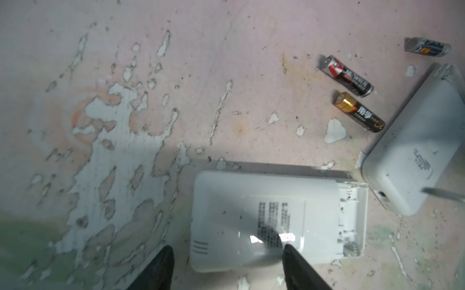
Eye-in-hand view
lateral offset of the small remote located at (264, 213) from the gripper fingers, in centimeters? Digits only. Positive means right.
2.3
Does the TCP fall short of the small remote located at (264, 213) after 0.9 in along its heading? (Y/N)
N
